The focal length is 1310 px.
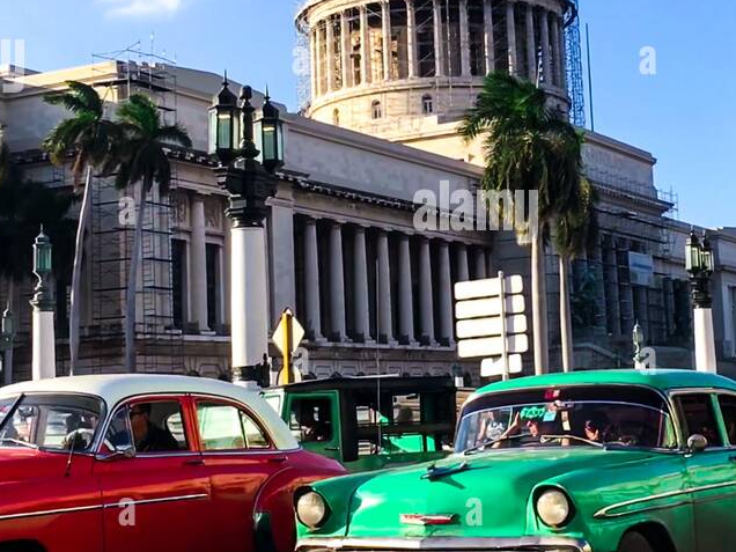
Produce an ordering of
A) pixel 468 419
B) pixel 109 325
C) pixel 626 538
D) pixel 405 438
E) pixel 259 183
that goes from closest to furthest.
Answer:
pixel 626 538 → pixel 468 419 → pixel 405 438 → pixel 259 183 → pixel 109 325

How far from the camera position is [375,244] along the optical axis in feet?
234

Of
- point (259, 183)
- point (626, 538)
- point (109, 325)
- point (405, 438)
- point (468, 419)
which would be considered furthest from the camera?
point (109, 325)

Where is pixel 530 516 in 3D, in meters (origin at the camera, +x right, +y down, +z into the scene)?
(0.97, 1.43, 7.75)

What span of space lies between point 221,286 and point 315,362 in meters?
6.14

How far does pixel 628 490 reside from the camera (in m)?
8.04

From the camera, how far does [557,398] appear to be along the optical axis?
30.8 ft

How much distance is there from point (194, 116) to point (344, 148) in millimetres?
11756

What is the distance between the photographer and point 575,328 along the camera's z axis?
76.0 m

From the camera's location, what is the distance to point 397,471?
8.77 metres

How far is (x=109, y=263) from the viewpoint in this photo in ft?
181

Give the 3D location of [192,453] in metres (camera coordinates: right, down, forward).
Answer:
(-1.38, 1.40, 10.55)

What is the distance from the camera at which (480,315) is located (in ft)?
65.3

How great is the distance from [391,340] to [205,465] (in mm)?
60235

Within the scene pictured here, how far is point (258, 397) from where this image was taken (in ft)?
37.8

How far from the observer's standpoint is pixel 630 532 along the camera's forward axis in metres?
8.01

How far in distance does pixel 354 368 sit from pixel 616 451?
57.6 metres

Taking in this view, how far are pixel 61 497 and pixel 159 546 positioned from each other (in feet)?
3.46

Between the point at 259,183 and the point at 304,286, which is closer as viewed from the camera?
the point at 259,183

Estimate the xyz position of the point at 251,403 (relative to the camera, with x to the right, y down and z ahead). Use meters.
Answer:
(-0.99, 1.09, 11.34)

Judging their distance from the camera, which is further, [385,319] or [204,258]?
[385,319]

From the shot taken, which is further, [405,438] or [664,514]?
[405,438]

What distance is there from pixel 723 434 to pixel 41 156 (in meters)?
49.5
